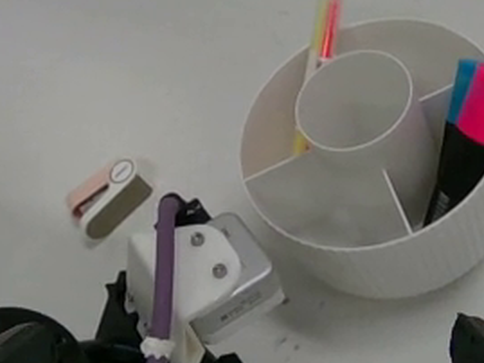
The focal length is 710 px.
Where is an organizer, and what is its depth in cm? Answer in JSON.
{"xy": [340, 203], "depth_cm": 40.2}
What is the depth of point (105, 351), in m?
0.312
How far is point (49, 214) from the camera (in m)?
0.570
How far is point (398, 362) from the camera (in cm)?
41.4
